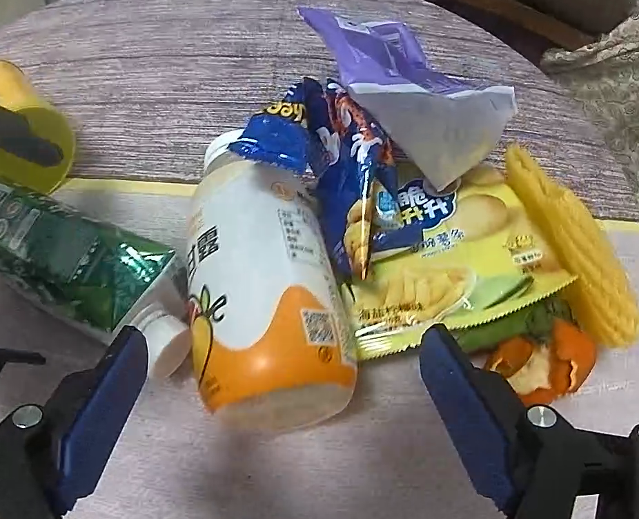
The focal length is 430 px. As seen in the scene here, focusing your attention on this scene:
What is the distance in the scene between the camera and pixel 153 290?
0.515ft

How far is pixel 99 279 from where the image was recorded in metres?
0.154

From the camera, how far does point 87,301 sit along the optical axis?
150 millimetres

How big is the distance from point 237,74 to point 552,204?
26.8cm

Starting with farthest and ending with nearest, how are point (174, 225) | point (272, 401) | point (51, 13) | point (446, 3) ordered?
point (446, 3) → point (51, 13) → point (174, 225) → point (272, 401)

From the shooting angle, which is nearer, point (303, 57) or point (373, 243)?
point (373, 243)

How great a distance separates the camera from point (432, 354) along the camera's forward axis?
0.104 m

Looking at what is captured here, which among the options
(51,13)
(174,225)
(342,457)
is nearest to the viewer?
(342,457)

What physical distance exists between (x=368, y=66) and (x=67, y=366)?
0.665 ft

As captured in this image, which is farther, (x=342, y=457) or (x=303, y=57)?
(x=303, y=57)

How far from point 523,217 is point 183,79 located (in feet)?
0.917

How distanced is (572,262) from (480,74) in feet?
0.875

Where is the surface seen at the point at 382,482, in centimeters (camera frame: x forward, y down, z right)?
(16.5, 9.7, 2.9)

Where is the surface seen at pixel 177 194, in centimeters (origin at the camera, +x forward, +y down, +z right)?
(24.5, -3.9, -8.6)

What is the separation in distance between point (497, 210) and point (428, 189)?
0.123ft

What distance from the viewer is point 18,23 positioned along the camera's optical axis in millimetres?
396

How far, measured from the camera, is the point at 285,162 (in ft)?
0.514

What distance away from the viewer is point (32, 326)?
187mm

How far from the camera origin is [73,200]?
237 mm

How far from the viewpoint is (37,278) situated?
0.154 metres

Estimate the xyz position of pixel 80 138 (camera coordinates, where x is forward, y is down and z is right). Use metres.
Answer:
(0.271, -0.088, -0.177)

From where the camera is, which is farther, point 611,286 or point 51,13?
point 51,13

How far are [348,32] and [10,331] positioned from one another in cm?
24.6
